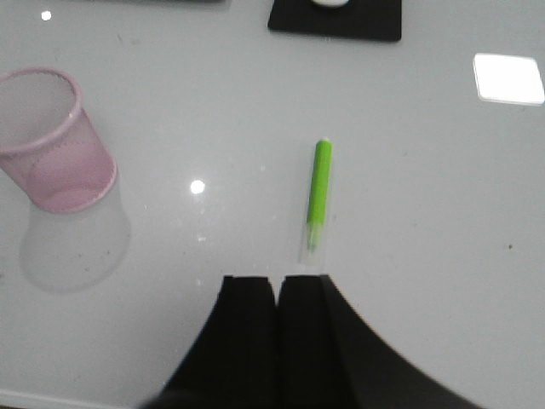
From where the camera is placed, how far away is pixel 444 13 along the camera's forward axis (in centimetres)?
52.8

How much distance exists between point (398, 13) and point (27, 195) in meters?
0.46

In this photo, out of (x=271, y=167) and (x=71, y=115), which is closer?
(x=71, y=115)

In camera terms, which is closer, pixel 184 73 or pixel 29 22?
pixel 184 73

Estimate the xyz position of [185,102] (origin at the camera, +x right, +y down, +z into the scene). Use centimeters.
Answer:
(-9.1, -9.9, 45.3)

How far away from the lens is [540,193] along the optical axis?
1.277 ft

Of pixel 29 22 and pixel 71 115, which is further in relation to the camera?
pixel 29 22

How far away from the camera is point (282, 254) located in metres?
0.36

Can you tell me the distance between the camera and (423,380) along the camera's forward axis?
0.07 m

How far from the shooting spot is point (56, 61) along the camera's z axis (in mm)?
487

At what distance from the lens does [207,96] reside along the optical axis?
0.46 m

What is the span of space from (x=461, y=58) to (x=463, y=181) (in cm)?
17.1

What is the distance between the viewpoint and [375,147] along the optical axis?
0.42 m

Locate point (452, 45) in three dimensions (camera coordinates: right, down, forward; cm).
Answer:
(21.4, -17.4, 49.5)

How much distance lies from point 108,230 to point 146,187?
5.2cm

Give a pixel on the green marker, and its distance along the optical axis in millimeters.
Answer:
(318,195), 384 millimeters

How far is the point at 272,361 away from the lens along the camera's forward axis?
8.1 cm

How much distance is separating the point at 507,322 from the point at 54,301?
360 mm
